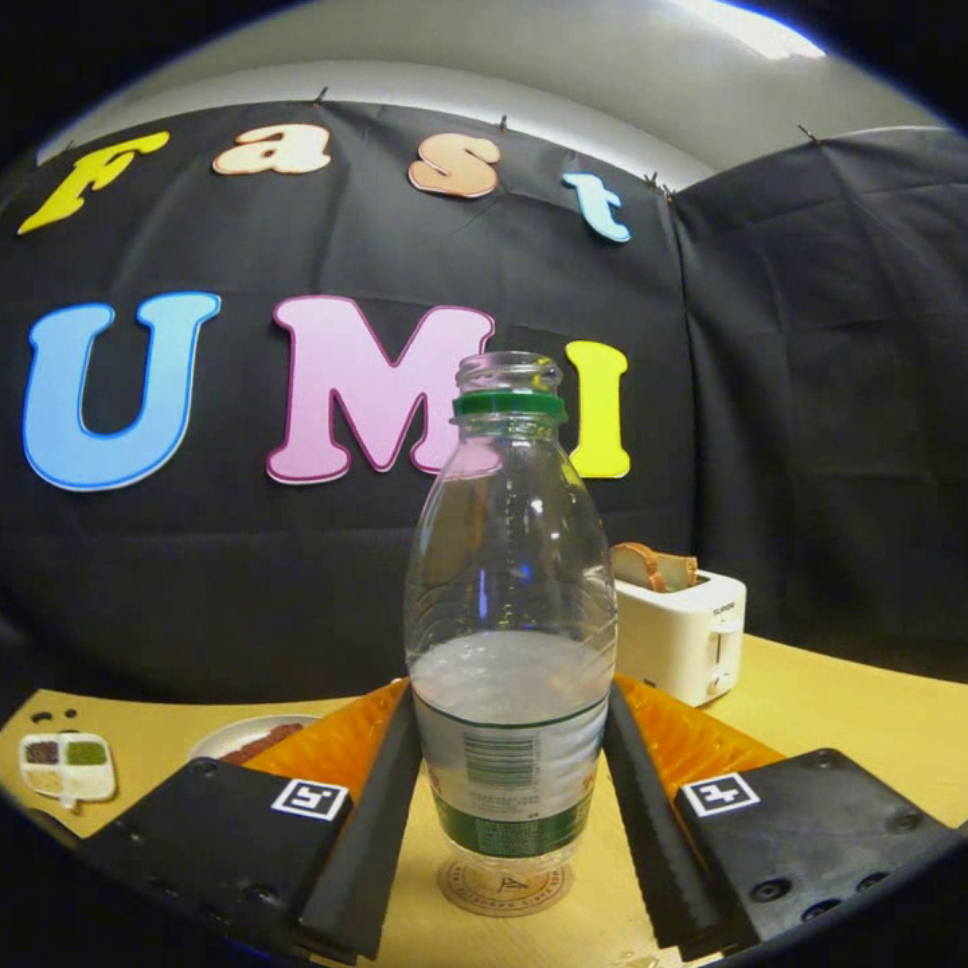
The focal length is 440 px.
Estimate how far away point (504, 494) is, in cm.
10.7
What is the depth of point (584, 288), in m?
0.803
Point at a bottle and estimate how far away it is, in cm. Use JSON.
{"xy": [510, 580], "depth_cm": 10.2}
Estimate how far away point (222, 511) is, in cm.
45.0
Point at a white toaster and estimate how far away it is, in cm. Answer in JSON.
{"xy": [676, 647], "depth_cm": 40.8}
